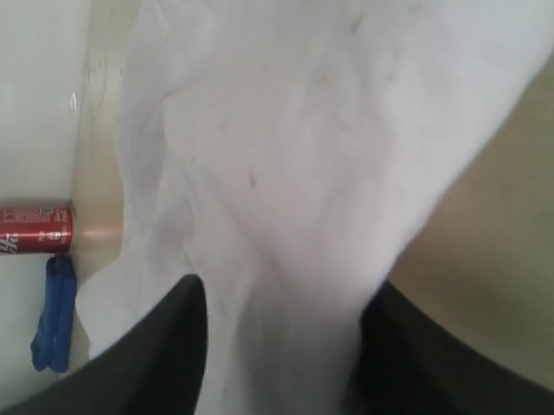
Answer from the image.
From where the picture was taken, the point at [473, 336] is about 13 cm away.
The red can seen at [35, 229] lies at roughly 58 cm from the camera.
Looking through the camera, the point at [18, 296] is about 66 cm away.
